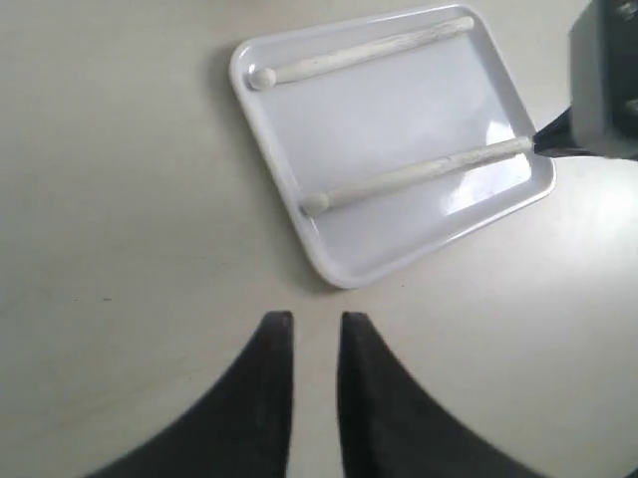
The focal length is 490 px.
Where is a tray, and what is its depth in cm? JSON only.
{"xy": [331, 129], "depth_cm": 37.5}
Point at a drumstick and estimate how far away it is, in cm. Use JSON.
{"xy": [262, 79], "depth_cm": 35.2}
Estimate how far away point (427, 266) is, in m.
0.380
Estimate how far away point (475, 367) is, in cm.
37.3
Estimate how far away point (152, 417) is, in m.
0.281
